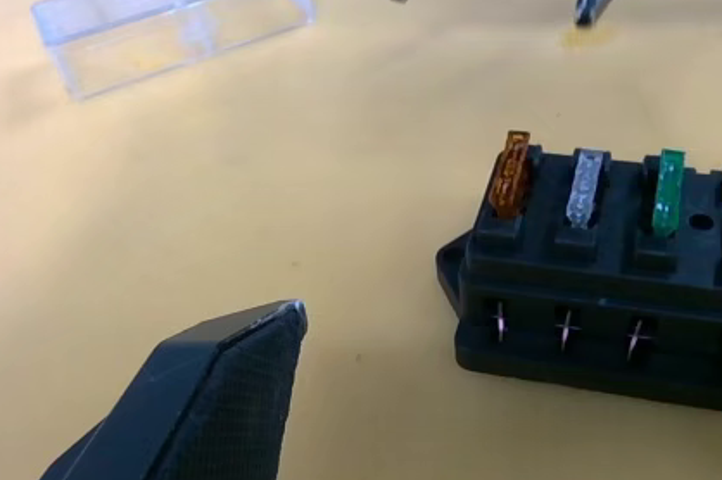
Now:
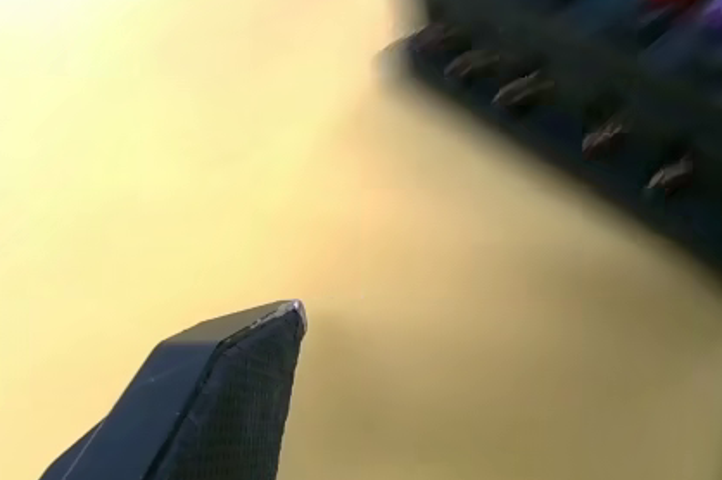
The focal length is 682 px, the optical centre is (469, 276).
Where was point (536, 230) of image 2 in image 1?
[462, 416]
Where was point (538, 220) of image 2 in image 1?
[463, 405]
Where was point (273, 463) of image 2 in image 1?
on the gripper
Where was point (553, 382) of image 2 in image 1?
out of view
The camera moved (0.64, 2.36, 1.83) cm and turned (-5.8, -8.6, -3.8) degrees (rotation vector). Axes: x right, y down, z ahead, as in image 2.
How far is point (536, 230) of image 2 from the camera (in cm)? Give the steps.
In image 1: (462, 416)
Lens distortion: small
Corrected for the turn = (462, 416) rotated by (5.8, 8.6, 3.8) degrees = (557, 349)
Disparity in y = 349 - 230 = 119 px
Pixels from centre = 349 - 276 = 73 px
Depth = (focal length * move down - pixels from centre * move ahead) / disparity = (682 * 2.36 - 73 * 1.83) / 119 = (1609.52 - 133.59) / 119 = 1475.93 / 119 = 12.4 cm
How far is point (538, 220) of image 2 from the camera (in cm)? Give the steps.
In image 1: (463, 405)
Lens distortion: small
Corrected for the turn = (463, 405) rotated by (5.8, 8.6, 3.8) degrees = (559, 338)
Disparity in y = 338 - 220 = 118 px
Pixels from centre = 338 - 276 = 62 px
Depth = (focal length * move down - pixels from centre * move ahead) / disparity = (682 * 2.36 - 62 * 1.83) / 118 = (1609.52 - 113.46) / 118 = 1496.06 / 118 = 12.7 cm
